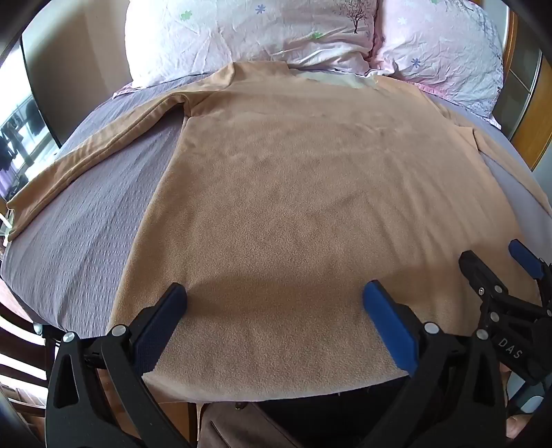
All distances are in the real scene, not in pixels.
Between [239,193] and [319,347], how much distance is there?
0.108 m

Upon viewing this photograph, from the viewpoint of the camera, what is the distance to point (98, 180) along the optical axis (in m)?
0.165

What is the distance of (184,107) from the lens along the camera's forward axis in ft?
0.695

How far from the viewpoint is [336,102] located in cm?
22.1

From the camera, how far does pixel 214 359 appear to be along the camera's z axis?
88 mm

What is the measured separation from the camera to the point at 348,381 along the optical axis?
0.263 feet

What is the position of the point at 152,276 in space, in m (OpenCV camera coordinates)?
(-0.075, 0.031, 0.110)

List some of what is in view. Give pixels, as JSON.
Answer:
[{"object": "pillows", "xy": [241, 31]}, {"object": "bed", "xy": [86, 224]}]

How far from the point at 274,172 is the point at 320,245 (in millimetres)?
66

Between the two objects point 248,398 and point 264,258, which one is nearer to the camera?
point 248,398

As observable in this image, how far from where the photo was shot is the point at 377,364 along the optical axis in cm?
8.3

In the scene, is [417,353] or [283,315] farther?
[283,315]

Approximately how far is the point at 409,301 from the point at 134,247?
0.172m

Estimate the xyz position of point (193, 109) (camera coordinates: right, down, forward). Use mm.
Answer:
(-99, -138, 214)

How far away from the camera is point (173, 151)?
0.593 feet

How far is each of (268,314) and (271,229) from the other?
5.0 cm

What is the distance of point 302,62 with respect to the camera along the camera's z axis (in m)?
0.298

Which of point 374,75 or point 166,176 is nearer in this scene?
point 166,176
